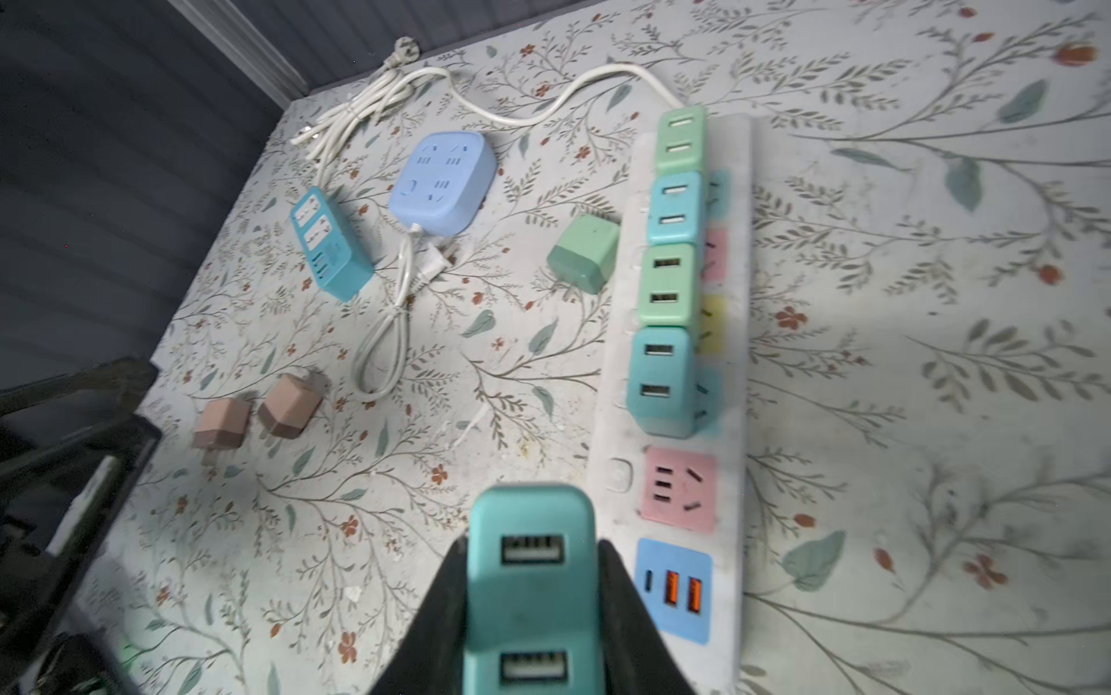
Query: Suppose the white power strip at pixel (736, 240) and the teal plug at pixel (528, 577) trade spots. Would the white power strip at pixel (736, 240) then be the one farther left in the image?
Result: yes
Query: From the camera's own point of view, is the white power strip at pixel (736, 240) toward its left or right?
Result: right
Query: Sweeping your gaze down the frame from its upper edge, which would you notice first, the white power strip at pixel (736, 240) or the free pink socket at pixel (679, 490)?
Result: the white power strip
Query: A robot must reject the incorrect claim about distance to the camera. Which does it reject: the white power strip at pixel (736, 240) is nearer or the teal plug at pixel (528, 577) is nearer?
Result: the white power strip is nearer
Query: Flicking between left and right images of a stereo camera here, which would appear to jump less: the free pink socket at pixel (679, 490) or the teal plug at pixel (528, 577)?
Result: the free pink socket
